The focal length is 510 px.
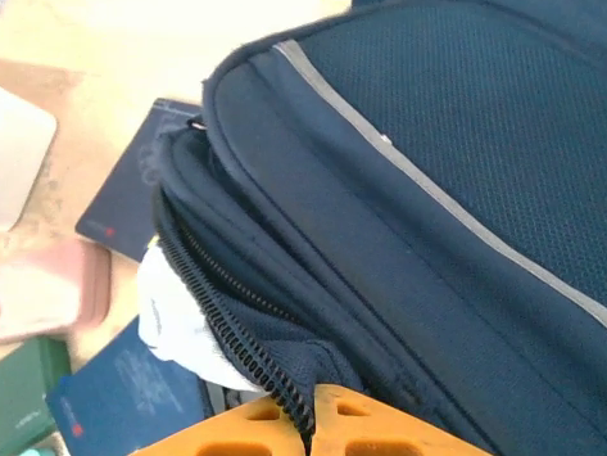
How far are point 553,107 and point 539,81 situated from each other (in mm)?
12

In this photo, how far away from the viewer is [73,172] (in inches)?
18.34

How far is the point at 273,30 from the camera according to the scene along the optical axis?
1.284 feet

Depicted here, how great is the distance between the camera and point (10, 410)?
38.5 centimetres

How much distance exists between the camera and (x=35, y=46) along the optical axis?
1.838 ft

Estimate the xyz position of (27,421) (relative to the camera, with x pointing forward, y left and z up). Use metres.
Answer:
(0.375, 0.206, -0.144)

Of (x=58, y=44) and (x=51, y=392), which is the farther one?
(x=58, y=44)

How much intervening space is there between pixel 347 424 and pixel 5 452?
16.34 inches

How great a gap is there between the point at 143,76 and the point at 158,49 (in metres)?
0.028

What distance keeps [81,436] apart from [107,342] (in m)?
0.069

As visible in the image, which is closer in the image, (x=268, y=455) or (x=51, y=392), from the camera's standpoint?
(x=268, y=455)

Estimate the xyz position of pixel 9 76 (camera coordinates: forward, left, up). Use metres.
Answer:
(0.570, 0.332, 0.171)

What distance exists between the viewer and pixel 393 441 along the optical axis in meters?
0.071

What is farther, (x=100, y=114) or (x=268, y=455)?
(x=100, y=114)

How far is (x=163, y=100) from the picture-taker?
42.3cm

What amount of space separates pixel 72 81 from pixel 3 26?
0.638ft

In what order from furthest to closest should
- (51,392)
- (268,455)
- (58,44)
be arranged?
(58,44) > (51,392) > (268,455)

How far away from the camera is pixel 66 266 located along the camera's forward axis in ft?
1.281

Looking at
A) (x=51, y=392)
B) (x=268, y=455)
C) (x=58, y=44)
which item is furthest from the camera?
(x=58, y=44)

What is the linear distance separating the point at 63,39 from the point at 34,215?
0.647ft

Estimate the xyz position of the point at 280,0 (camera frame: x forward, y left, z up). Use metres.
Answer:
(0.397, 0.018, 0.179)

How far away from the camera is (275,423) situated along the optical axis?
0.076 m

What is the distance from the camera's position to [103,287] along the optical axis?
39.6 centimetres
